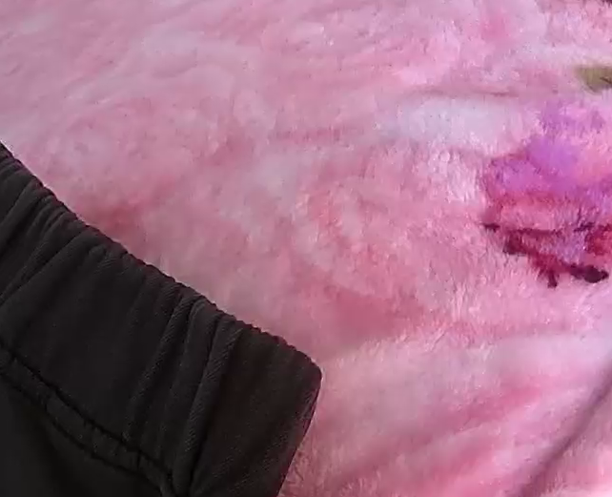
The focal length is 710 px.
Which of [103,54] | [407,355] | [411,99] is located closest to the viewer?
[407,355]

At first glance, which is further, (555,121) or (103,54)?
(103,54)

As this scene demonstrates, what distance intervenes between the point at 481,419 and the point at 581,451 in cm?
2.9

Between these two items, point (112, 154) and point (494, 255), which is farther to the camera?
point (112, 154)

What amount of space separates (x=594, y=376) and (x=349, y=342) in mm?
71

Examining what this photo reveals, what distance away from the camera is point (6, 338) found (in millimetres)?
161

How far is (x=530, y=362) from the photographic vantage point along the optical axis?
0.18 metres

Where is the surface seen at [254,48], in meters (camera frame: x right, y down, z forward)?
(-0.021, -0.088, 0.299)

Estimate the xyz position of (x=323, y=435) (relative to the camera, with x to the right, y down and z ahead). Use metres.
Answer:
(0.005, 0.052, 0.193)

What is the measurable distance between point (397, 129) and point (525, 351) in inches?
3.75

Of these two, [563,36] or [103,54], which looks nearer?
[563,36]

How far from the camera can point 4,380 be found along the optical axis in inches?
6.27

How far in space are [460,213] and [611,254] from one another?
0.05 metres

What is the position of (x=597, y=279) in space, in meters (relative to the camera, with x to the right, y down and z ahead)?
(0.084, 0.006, 0.191)

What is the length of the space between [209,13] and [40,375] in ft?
0.73

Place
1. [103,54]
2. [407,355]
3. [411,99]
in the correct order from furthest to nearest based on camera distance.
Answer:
[103,54] → [411,99] → [407,355]

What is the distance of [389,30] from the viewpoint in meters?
0.28

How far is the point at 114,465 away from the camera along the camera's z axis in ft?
0.48

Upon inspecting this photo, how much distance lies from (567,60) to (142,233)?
16.8cm

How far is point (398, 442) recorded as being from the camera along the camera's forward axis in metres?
0.19

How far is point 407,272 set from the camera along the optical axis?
0.695ft

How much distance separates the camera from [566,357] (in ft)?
0.60

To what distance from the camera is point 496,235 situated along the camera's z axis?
0.21 m
